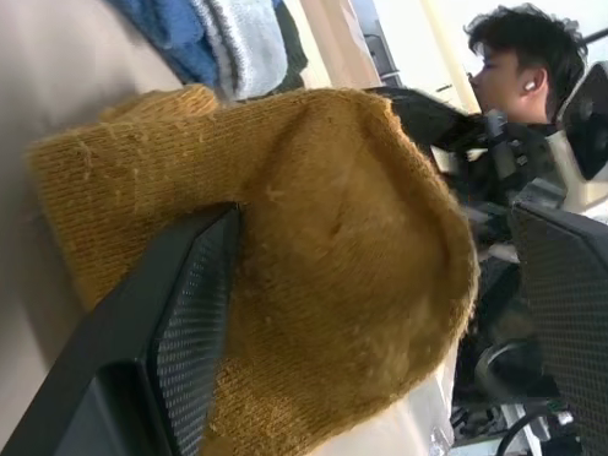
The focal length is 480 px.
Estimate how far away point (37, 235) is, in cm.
9.7
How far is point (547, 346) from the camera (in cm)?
9.1
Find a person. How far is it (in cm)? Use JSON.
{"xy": [527, 59], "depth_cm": 93.4}
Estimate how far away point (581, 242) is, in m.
0.076
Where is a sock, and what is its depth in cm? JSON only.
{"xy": [308, 256], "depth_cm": 10.3}
